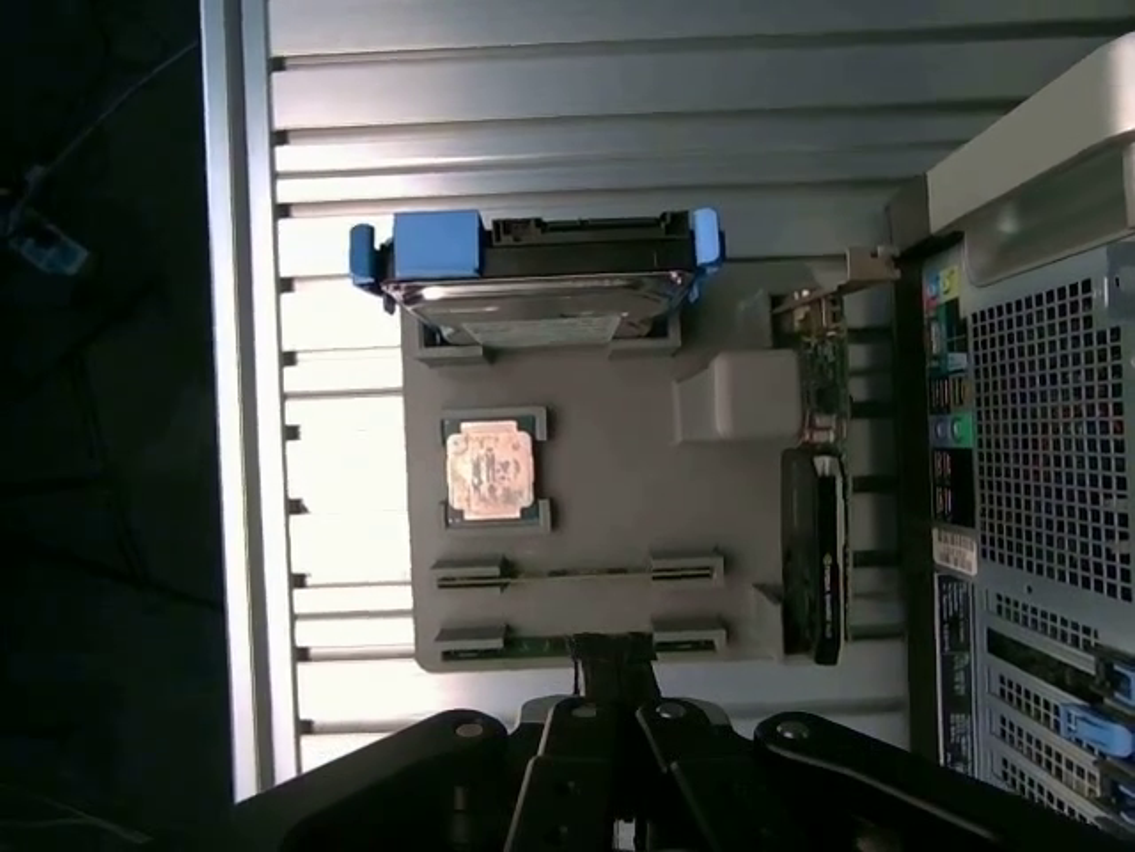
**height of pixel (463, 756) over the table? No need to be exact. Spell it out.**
Twenty-eight centimetres

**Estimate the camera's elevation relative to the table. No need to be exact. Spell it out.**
Thirty-seven centimetres

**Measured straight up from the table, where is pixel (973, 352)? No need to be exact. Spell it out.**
Six centimetres

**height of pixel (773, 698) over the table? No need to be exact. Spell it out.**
Zero centimetres

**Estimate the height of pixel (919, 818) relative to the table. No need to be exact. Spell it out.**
Twenty-nine centimetres

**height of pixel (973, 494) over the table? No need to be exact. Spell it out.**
Five centimetres

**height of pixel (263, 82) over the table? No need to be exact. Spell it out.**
Zero centimetres

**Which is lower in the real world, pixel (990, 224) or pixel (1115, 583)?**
Pixel (990, 224)

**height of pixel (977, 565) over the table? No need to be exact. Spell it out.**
Six centimetres

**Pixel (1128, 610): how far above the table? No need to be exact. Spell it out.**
Fourteen centimetres

